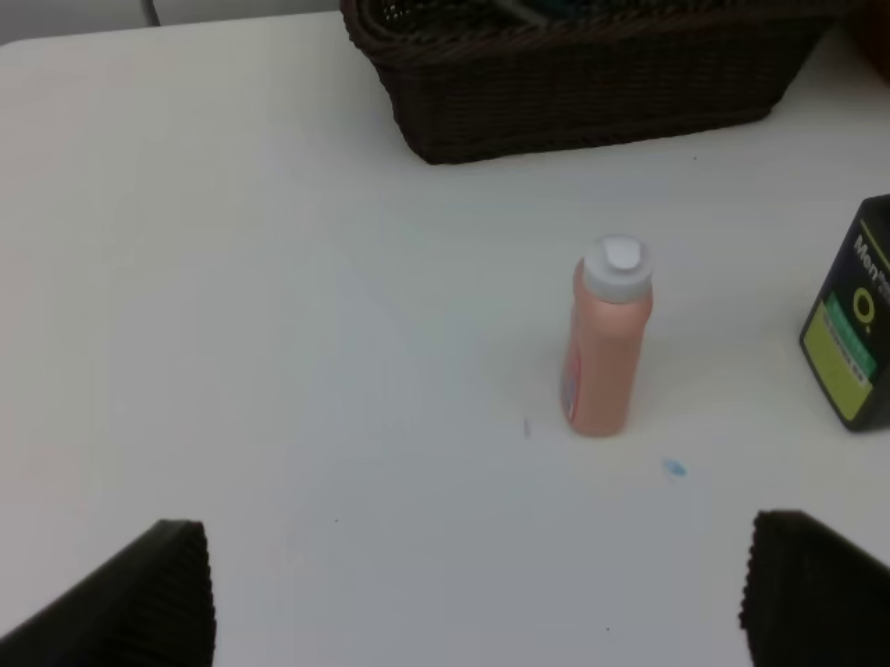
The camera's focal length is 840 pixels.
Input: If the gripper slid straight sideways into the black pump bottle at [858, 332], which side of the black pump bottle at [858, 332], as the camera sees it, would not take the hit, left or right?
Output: right
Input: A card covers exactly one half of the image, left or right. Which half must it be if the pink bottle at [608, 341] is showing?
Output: left
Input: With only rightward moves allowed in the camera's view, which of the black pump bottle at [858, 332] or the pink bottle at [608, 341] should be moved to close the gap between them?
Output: the pink bottle
